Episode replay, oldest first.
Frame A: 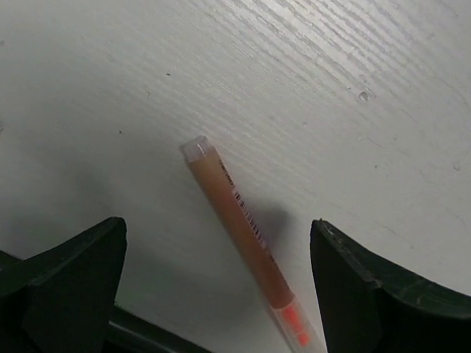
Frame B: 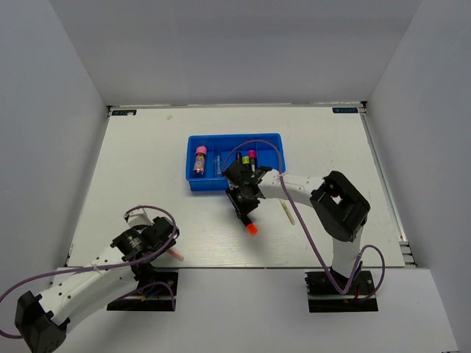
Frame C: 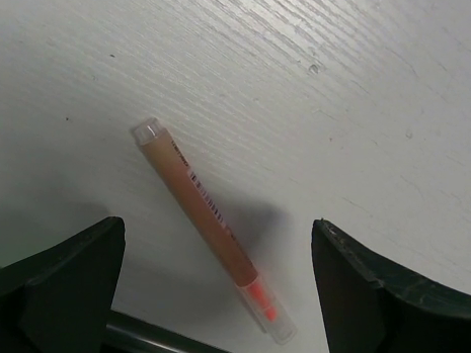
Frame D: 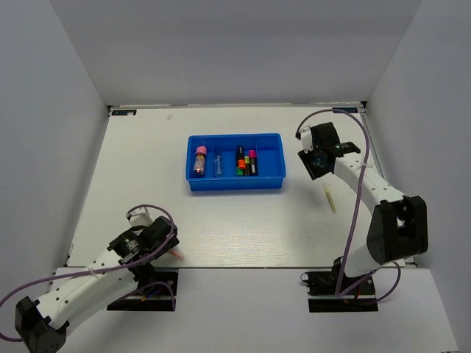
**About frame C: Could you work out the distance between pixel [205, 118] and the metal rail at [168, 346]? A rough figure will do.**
11 centimeters

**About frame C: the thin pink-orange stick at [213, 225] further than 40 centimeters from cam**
no

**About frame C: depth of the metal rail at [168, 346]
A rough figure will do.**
19 centimeters

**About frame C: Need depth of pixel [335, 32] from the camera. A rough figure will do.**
16 centimeters

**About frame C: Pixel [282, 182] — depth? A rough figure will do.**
17 centimeters

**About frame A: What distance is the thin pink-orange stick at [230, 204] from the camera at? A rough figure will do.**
16 centimeters

